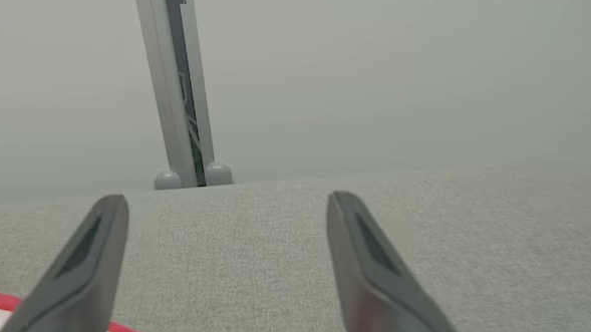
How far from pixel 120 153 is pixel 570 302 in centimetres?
57.2

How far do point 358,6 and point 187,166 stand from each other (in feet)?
1.04

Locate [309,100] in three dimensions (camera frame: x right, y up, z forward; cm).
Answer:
(1.7, 8.9, 68.5)

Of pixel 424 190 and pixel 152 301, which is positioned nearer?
pixel 152 301

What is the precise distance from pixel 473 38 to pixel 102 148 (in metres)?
0.51

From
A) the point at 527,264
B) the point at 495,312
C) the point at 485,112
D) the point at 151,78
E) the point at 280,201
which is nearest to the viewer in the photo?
the point at 495,312

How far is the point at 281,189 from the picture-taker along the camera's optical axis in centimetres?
39.8

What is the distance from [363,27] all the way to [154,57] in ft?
0.89

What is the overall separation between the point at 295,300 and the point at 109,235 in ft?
0.64

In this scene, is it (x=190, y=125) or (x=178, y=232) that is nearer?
(x=178, y=232)

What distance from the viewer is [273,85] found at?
0.67 meters

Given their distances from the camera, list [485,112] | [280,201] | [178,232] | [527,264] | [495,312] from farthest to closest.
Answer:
[485,112], [280,201], [178,232], [527,264], [495,312]

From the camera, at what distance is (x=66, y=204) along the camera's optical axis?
0.39 meters

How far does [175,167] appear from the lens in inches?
27.86

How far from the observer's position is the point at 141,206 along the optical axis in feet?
1.24

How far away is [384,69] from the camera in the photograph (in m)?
0.67

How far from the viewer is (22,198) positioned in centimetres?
69.3

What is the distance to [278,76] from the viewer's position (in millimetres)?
666

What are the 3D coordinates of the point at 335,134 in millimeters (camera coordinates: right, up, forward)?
(54, 44, 712)

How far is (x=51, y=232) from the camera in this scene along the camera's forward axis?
34.2 cm

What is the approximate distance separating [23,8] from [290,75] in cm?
35.4

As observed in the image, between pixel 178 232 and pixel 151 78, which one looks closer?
pixel 178 232

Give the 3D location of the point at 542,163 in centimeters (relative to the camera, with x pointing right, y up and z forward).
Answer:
(19.5, 0.2, 42.8)
